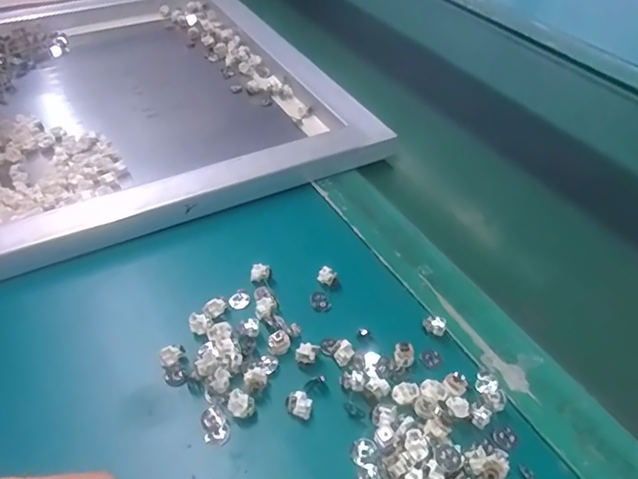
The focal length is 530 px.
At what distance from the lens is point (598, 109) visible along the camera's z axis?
572 mm

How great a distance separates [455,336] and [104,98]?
1.578 feet

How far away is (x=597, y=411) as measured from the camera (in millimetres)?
336

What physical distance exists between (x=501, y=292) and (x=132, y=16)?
67.3 cm

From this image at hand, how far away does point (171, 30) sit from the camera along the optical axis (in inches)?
30.66

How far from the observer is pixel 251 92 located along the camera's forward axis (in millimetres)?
629

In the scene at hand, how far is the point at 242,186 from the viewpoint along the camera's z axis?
1.550ft

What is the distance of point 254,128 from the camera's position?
598mm

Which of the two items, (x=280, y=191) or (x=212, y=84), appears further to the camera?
(x=212, y=84)

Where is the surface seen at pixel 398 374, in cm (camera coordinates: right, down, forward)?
(5.3, 9.0, 35.2)

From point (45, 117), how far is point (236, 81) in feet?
0.721

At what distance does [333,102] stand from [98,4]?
450 millimetres

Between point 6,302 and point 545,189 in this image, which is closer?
point 6,302

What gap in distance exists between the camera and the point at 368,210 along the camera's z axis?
48.3 centimetres

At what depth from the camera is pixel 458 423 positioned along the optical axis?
0.329 metres

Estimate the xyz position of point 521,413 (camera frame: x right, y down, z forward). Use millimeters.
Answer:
(128, 110, 336)

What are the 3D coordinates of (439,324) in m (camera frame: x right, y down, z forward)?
(0.085, 0.060, 0.375)

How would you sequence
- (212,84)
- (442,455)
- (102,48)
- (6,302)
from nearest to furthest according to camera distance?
(442,455)
(6,302)
(212,84)
(102,48)

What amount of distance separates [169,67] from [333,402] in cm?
50.5

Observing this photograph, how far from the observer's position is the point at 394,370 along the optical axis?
355mm

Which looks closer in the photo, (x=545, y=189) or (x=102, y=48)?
(x=545, y=189)

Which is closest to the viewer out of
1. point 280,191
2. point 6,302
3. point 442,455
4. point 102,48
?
point 442,455

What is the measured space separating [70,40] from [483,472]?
0.743 metres
